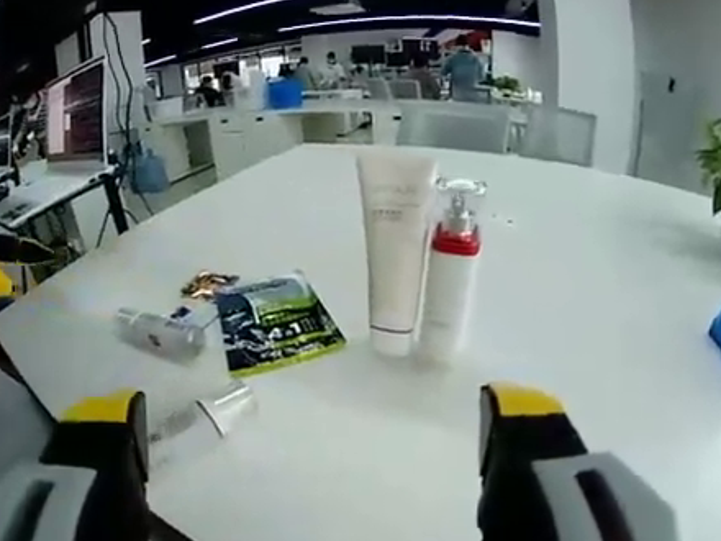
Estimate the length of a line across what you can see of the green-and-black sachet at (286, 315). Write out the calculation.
Actual span ≈ 11.5 cm
Edge pixels: (223, 335), (322, 305)
Span in the image = sqrt((322 - 223)^2 + (335 - 305)^2) = 103 px
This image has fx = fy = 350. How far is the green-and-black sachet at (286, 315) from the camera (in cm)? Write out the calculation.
Depth = focal length * actual span / span in the image = 350 * 11.5 / 103 = 39.1 cm
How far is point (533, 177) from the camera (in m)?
0.76
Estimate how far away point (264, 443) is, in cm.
23.3
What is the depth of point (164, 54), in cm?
499.7
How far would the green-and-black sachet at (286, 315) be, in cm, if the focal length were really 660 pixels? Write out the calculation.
Depth = focal length * actual span / span in the image = 660 * 11.5 / 103 = 73.7 cm
